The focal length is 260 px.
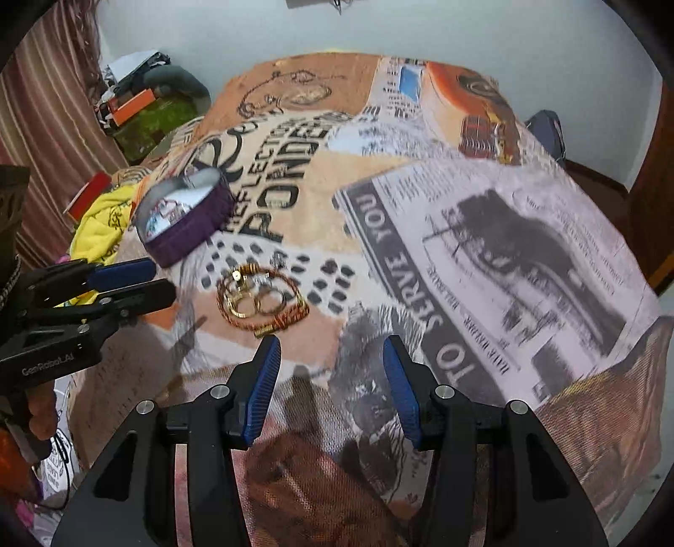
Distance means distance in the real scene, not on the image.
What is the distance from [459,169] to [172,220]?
0.871 feet

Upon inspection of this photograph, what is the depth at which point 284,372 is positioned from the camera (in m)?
0.146

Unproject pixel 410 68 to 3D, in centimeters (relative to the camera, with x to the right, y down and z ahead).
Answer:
(20.8, -53.5, 47.7)

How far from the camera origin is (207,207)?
19.9 centimetres

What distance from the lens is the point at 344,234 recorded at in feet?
0.654

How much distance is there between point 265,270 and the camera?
0.192m

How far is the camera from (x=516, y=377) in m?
0.093

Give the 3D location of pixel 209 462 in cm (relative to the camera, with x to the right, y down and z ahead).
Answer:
(-3.0, 4.6, 4.8)

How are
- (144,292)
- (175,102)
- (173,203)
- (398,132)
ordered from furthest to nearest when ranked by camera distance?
(175,102), (398,132), (173,203), (144,292)

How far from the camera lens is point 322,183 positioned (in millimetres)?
216

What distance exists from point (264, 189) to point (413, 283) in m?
0.158

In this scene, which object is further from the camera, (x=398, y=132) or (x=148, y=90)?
(x=148, y=90)

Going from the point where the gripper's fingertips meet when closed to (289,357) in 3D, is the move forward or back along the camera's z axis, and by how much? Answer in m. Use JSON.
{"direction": "forward", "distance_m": 0.023}

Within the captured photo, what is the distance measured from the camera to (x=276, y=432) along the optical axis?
12.5 centimetres

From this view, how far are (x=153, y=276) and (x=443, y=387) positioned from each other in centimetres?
20.1

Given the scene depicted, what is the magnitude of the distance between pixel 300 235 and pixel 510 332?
163 millimetres

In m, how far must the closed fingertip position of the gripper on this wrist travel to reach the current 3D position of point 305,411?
0.041

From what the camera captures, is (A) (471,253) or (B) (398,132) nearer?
(A) (471,253)

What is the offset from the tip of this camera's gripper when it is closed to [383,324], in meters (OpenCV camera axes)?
(0.033, -0.008, 0.031)

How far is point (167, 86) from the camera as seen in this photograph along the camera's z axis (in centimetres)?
103.3

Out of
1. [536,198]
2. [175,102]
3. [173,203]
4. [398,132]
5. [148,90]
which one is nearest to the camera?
[536,198]

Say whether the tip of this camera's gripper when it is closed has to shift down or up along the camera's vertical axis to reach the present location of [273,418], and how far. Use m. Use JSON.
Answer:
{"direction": "down", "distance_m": 0.043}

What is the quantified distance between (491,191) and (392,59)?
0.623 m

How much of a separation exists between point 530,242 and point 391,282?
0.110 metres

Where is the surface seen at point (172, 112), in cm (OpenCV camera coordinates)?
(-99.8, -105.8, 118.4)

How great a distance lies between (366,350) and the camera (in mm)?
152
